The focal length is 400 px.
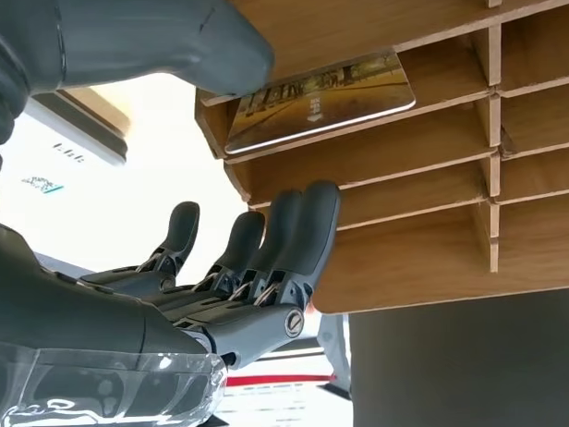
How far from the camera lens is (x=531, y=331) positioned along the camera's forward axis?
25.7 centimetres

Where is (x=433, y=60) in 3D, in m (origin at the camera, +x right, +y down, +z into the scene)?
(0.058, -0.060, 0.158)

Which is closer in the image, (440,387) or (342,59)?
(342,59)

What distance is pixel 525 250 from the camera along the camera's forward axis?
0.698 ft

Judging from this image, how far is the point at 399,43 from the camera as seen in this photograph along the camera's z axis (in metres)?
0.130

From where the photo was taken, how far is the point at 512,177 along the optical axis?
0.178 m

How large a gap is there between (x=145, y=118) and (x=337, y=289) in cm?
18.0

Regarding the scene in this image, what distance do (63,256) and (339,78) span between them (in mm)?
501

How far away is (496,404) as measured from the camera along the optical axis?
23.7 centimetres

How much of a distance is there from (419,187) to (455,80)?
2.10 inches

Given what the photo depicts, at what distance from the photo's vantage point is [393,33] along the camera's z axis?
133 mm

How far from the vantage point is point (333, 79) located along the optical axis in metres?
0.133

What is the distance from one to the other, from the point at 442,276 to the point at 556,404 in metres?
0.103

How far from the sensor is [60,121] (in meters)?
0.237

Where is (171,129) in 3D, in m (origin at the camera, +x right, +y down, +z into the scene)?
(-0.086, -0.063, 0.299)

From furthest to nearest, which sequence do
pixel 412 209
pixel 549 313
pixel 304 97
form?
pixel 549 313 → pixel 412 209 → pixel 304 97

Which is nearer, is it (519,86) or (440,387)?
(519,86)

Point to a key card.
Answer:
(319, 100)
